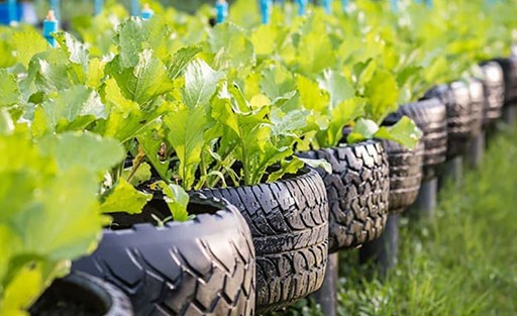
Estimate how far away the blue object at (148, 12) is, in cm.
354.2
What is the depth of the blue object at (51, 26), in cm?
289.6
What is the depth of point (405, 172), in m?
3.861
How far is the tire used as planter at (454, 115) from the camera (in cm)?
510.2
